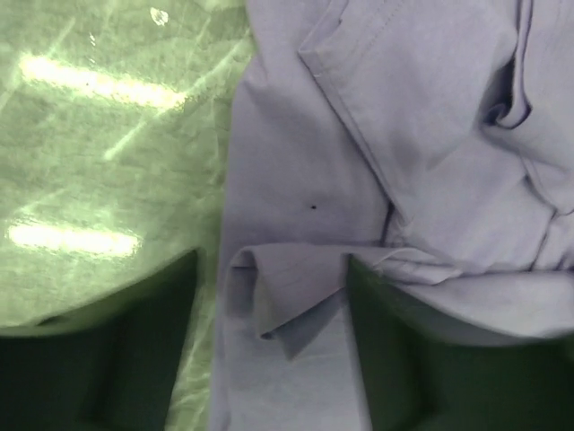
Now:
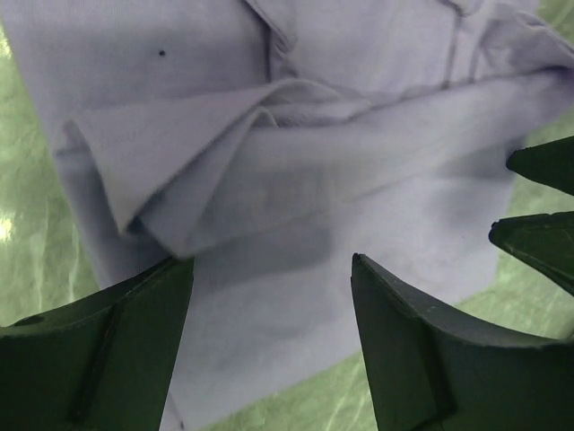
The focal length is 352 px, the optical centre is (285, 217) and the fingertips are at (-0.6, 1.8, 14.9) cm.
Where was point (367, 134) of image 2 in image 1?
[452, 299]
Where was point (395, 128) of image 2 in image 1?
[477, 300]
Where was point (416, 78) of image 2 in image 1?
[505, 256]
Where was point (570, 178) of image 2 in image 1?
out of view
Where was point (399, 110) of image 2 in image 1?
[485, 284]
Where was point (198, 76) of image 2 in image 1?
[334, 226]
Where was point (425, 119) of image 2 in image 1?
[508, 298]
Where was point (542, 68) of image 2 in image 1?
out of view
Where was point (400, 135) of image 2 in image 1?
[481, 307]
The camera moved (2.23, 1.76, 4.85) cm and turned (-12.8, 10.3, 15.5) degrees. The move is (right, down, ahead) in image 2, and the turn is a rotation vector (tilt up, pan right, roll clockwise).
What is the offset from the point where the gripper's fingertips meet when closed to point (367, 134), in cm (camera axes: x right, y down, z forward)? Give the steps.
Match in image 1: (452, 299)
Lens distortion: small
Without the rotation = (452, 299) rotated by (12.8, -10.3, -15.5) degrees = (383, 182)
Parallax in y = 182 - 134 = 48 px
Pixels from centre = 182 - 217 = -35 px
Depth = (focal length * move down - pixels from centre * move ahead) / parallax = (352 * 1.76 - (-35) * 4.85) / 48 = (619.52 - (-169.75)) / 48 = 789.27 / 48 = 16.4 cm
Right of the camera = (x - centre x) * depth / focal length = (367 - 285) * 16.4 / 352 = 3.8 cm
Down from the camera = (y - centre y) * depth / focal length = (134 - 217) * 16.4 / 352 = -3.9 cm
Offset = (right, down, depth) - fingertips = (3.8, -3.9, 16.4) - (-0.6, 1.8, 14.9) = (4.4, -5.7, 1.5) cm
Between the fingers? no
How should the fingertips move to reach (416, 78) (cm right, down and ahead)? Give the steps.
Match in image 1: (505, 256)
Lens distortion: small
Without the rotation = (505, 256) rotated by (12.8, -10.3, -15.5) degrees = (420, 130)
Parallax in y = 130 - 78 = 52 px
Pixels from centre = 130 - 217 = -87 px
Depth = (focal length * move down - pixels from centre * move ahead) / parallax = (352 * 1.76 - (-87) * 4.85) / 52 = (619.52 - (-421.95)) / 52 = 1041.47 / 52 = 20.0 cm
Right of the camera = (x - centre x) * depth / focal length = (416 - 285) * 20.0 / 352 = 7.4 cm
Down from the camera = (y - centre y) * depth / focal length = (78 - 217) * 20.0 / 352 = -7.9 cm
Offset = (right, down, depth) - fingertips = (7.4, -7.9, 20.0) - (-0.6, 1.8, 14.9) = (8.0, -9.7, 5.1) cm
Between the fingers? no
